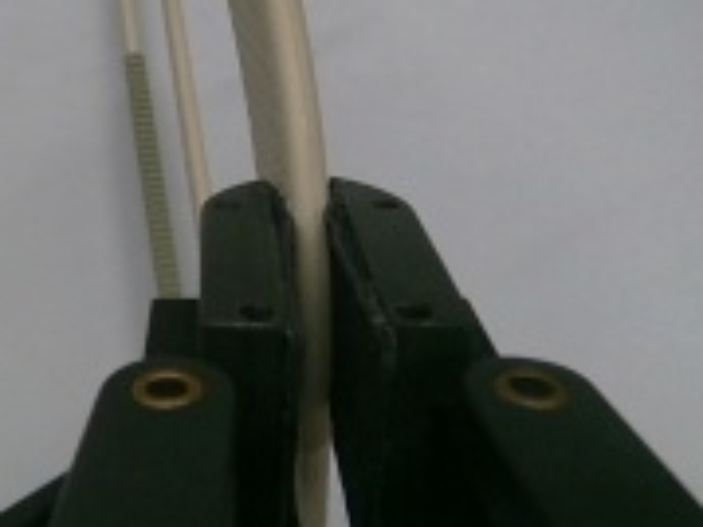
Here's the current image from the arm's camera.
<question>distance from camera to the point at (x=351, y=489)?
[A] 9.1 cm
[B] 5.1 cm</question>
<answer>A</answer>
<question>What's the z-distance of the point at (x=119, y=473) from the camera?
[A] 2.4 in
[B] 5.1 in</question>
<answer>A</answer>
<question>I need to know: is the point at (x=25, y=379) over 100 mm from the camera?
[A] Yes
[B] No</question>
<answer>A</answer>
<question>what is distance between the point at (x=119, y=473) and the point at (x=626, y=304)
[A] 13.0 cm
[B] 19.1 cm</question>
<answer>B</answer>
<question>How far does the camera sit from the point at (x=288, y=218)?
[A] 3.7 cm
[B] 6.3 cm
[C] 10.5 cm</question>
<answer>C</answer>
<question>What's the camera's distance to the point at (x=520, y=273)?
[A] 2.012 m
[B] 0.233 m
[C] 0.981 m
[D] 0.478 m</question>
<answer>B</answer>
